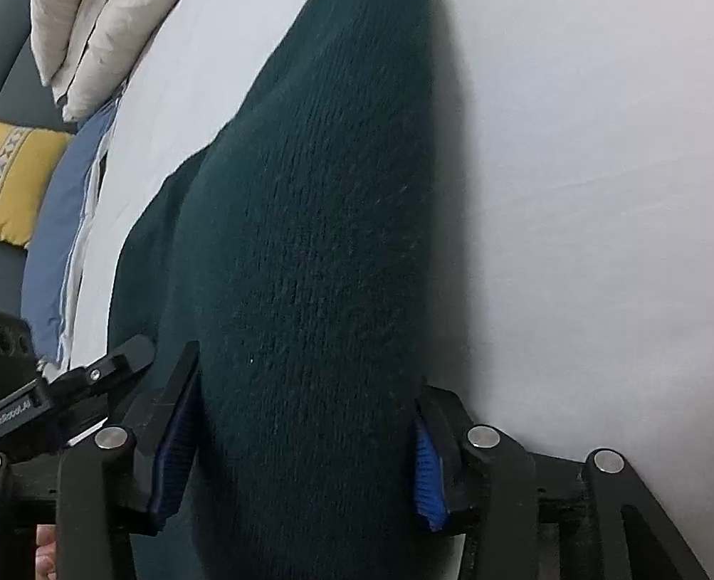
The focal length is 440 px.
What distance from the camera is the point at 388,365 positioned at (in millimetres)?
114

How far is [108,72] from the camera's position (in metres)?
0.895

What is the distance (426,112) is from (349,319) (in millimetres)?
73

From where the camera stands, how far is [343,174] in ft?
0.402

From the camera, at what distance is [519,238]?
4.73 inches

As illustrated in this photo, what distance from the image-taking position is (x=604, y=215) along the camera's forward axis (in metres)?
0.100

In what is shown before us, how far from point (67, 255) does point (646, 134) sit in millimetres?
1152

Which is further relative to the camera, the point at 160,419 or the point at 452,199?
the point at 452,199

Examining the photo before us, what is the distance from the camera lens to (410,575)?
10.7 centimetres

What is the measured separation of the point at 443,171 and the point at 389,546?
118 millimetres

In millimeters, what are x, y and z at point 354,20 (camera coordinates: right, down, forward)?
(1, -95, 139)

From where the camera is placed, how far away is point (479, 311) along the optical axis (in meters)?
0.128

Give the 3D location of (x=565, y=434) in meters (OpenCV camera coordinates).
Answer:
(0.054, 0.037, 0.101)

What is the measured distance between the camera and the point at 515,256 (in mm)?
121

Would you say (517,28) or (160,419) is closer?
(160,419)

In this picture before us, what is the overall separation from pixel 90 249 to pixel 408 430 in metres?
0.918

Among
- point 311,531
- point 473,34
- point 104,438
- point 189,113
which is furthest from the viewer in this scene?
point 189,113

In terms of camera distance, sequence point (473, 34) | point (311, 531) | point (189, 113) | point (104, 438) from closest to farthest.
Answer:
point (104, 438) → point (311, 531) → point (473, 34) → point (189, 113)

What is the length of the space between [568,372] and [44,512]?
0.389 ft

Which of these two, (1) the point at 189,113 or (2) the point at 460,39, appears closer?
(2) the point at 460,39

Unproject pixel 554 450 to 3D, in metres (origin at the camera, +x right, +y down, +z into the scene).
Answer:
(0.052, 0.042, 0.102)

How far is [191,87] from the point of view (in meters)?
0.404

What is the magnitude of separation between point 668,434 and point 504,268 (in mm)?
66
